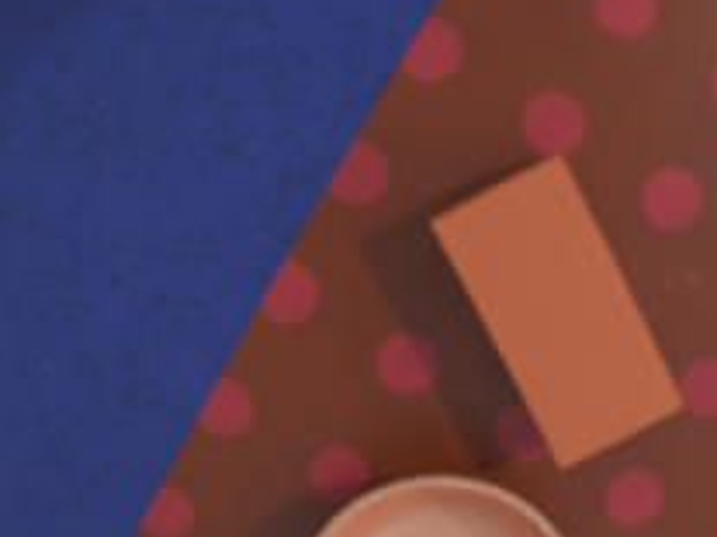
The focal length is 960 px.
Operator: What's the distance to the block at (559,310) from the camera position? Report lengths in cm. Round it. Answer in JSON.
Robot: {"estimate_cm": 34}
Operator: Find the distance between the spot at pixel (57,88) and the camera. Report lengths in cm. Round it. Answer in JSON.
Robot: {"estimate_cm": 37}
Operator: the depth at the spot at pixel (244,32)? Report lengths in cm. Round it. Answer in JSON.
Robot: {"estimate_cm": 36}
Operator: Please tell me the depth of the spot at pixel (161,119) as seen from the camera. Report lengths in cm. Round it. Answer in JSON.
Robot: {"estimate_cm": 37}
